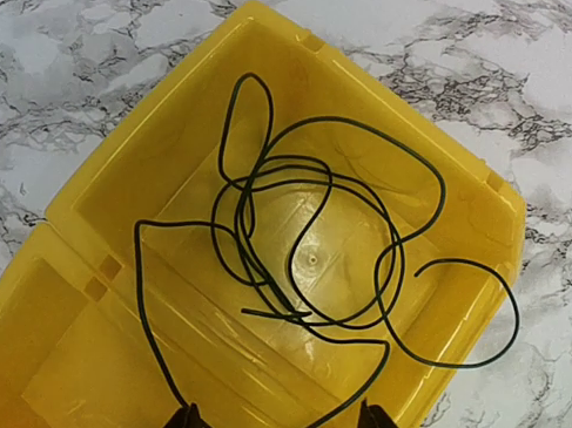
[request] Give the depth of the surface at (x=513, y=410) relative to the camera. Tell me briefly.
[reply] Looking through the camera, the surface at (x=513, y=410) is about 7.7 in away.
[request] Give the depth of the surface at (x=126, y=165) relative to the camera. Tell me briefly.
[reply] Looking through the camera, the surface at (x=126, y=165) is about 5.6 in away.
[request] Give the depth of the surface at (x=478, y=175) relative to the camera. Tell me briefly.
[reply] Looking through the camera, the surface at (x=478, y=175) is about 5.5 in away.
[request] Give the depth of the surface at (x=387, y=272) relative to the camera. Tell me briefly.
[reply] Looking through the camera, the surface at (x=387, y=272) is about 8.1 in away.
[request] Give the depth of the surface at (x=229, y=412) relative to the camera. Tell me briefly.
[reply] Looking through the camera, the surface at (x=229, y=412) is about 7.3 in away.
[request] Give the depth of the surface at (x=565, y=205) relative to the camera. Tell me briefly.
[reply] Looking through the camera, the surface at (x=565, y=205) is about 8.8 in away.
